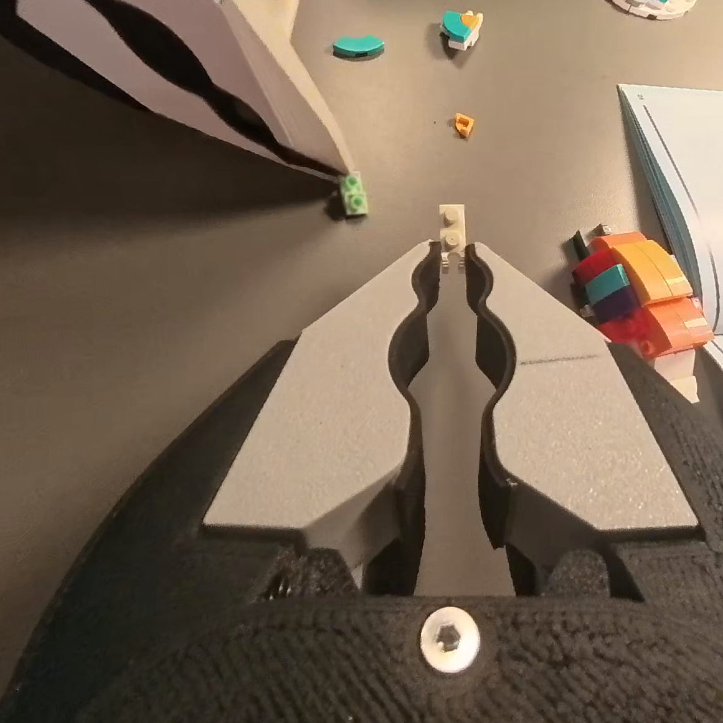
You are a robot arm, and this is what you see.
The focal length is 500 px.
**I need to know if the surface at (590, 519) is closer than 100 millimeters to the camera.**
Yes

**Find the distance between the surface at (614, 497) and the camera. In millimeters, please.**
About 66 millimeters

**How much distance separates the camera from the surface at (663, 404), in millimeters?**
About 76 millimeters

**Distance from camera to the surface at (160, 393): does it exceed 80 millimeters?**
Yes

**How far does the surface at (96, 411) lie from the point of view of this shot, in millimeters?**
About 162 millimeters

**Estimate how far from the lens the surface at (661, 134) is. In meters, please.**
About 0.19 meters

